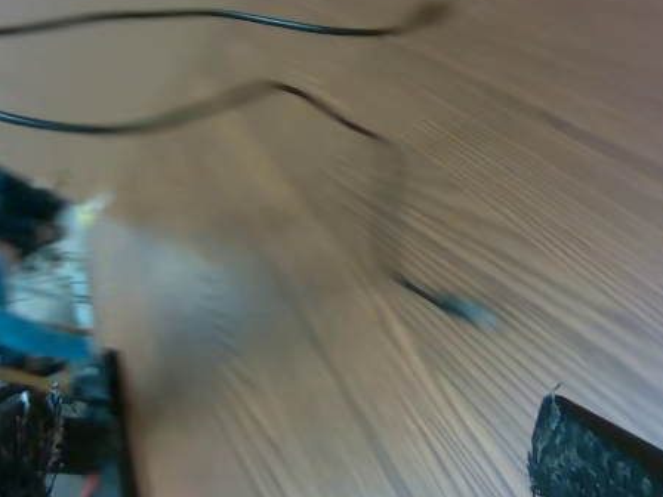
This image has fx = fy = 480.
What's the distance between the spot at 428,426 and the spot at 240,445, in inches? Round it. Answer in JSON.
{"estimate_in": 8}
Need depth of the spot at 230,284 from the camera. (in inches) Round it. Answer in JSON.
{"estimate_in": 23}
Nearer to camera: the spot at 533,36, or the spot at 120,198? Answer in JSON.
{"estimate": "spot at 533,36"}
Is the spot at 428,426 further away from the camera than the spot at 335,213? Answer in JSON.
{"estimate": false}
I need to know: is the spot at 240,445 over 36 inches from the camera? Answer in JSON.
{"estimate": false}
Compute the depth of the spot at 585,277 in camera coordinates. (in inches) Round it. Answer in JSON.
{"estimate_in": 13}
For the log: distance between the spot at 335,213 and the spot at 585,277, in inches? Round it. Answer in JSON.
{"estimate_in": 10}
